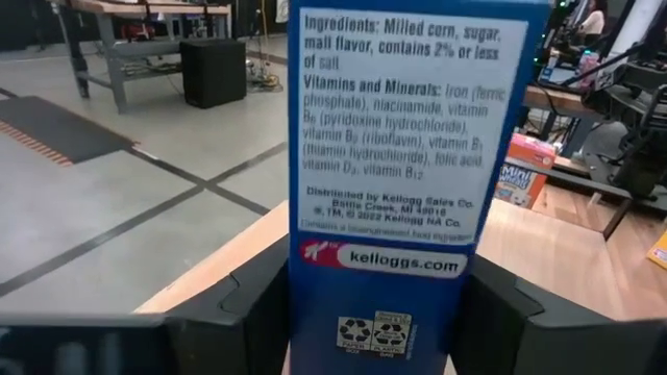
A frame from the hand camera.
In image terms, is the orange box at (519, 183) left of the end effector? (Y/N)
N
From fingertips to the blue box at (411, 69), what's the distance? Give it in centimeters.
7 cm
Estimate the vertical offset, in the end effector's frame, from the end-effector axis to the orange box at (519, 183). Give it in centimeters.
down by 10 cm
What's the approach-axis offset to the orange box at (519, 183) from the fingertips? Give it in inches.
14 in
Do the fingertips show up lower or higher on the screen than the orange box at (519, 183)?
lower
